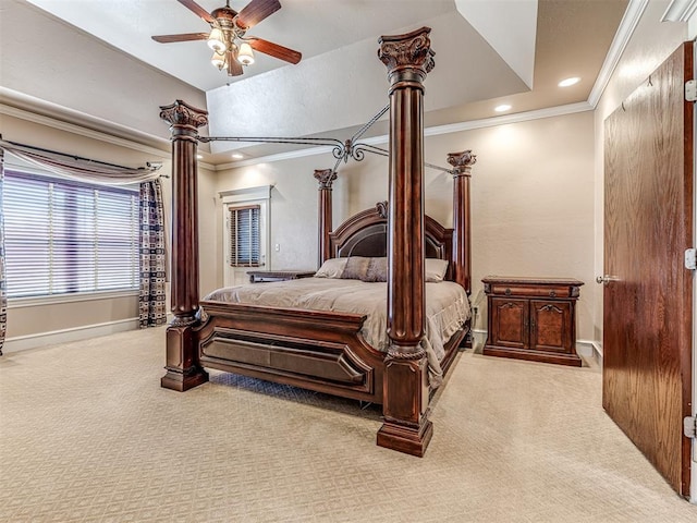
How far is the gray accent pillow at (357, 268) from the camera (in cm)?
411.7
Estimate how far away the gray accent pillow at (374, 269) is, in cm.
397.5
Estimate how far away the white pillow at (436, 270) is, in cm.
384.4
